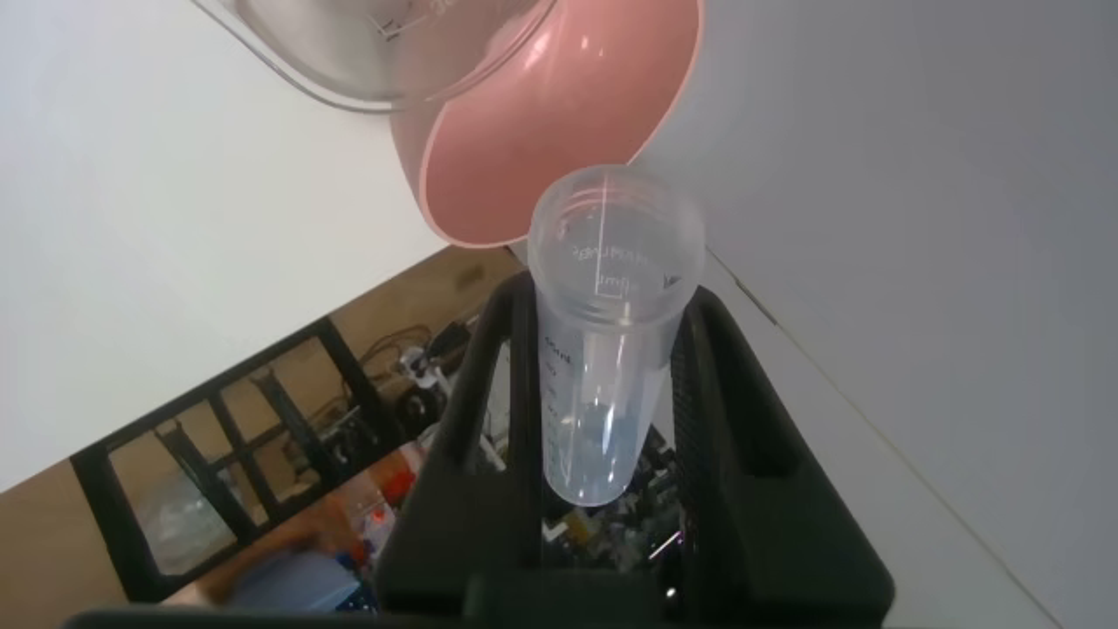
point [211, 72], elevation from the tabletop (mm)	0
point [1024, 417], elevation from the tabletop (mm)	307
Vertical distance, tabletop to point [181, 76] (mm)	0
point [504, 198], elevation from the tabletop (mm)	55
